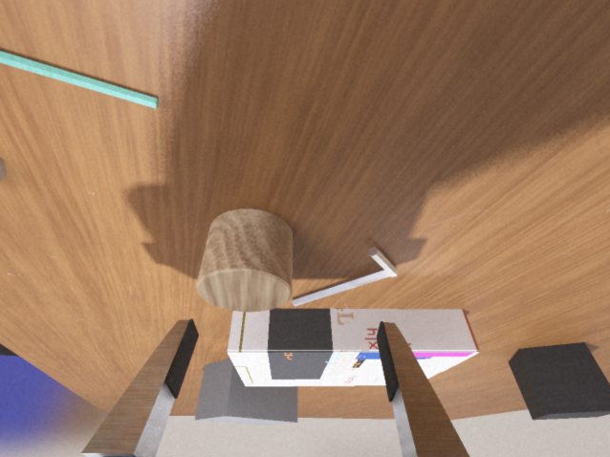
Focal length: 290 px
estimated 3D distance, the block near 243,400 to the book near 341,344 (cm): 16.9
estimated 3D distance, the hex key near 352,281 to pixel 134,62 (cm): 14.5
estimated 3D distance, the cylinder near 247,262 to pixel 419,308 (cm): 16.0
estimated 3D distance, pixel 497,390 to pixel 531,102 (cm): 60.4
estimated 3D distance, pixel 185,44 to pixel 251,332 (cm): 17.3
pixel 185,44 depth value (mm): 76
